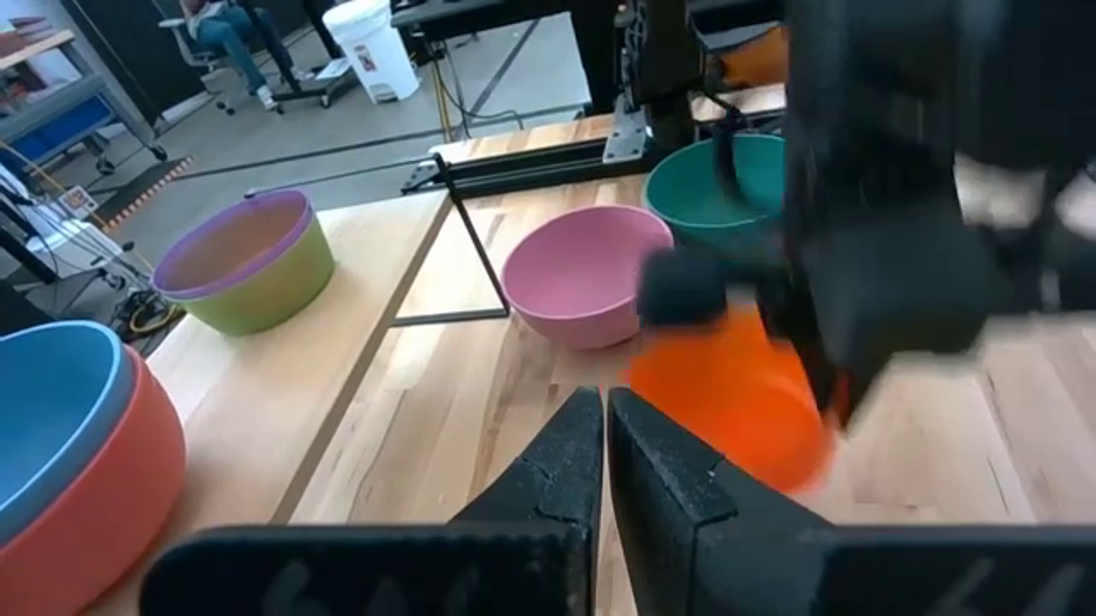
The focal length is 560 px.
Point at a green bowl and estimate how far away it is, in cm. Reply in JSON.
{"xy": [257, 293], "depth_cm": 36.8}
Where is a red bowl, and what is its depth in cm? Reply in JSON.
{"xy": [119, 488], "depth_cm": 22.9}
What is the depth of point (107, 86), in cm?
376.0
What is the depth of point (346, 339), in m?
0.355
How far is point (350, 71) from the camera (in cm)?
425.3
